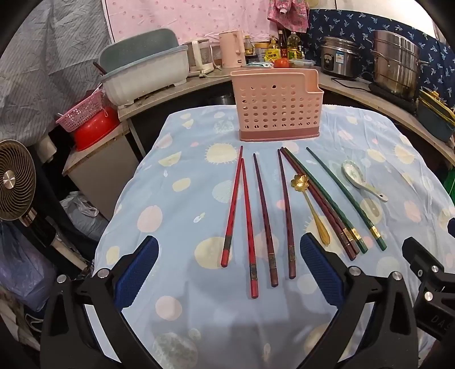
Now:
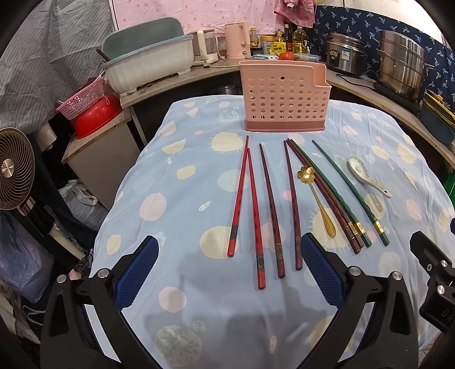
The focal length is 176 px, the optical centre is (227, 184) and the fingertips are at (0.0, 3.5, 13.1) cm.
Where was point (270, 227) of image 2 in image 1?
[263, 237]
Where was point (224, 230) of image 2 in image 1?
[218, 241]
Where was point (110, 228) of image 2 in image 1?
[109, 240]
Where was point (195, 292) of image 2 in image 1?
[191, 300]
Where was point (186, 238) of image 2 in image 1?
[182, 248]
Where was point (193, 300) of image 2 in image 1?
[189, 308]
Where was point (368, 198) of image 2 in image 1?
[364, 203]
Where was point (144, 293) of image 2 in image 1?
[142, 301]
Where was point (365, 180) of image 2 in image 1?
[360, 185]
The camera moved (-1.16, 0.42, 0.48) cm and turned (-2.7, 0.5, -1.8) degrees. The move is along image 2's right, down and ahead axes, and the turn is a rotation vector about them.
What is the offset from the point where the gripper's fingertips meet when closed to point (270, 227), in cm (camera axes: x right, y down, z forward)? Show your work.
Match in image 1: (263, 237)
Lens distortion: small
With the camera's turn undone = (263, 237) rotated by (2.7, -0.5, 1.8) degrees = (259, 229)
Disparity in x = 259 - 270 = -11 px
Pixels from centre = 259 - 227 = 32 px
Depth = (focal length · move right - pixels from centre · move ahead) / disparity = (176 · (-1.16) - 32 · 0.48) / (-11) = (-204.16 - 15.36) / (-11) = -219.52 / (-11) = 20.0 cm
Right of the camera ≈ 5.0 cm
Down from the camera ≈ 5.1 cm
From the fingertips = (right, down, depth) - fingertips = (5.0, 5.1, 20.0) - (0.0, 3.5, 13.1) = (5.0, 1.6, 6.9) cm
Would the fingertips close on that exact spot? no
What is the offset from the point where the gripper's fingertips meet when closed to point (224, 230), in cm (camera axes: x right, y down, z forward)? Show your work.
Match in image 1: (218, 241)
Lens distortion: small
With the camera's turn undone = (218, 241) rotated by (2.7, -0.5, 1.8) degrees = (215, 232)
Disparity in x = 215 - 224 = -9 px, too small to triangulate
Depth by eye ≈ 21.2 cm
Right of the camera ≈ -0.4 cm
Down from the camera ≈ 5.7 cm
From the fingertips = (right, down, depth) - fingertips = (-0.4, 5.7, 21.2) - (0.0, 3.5, 13.1) = (-0.4, 2.2, 8.1) cm
Would the fingertips close on that exact spot? no
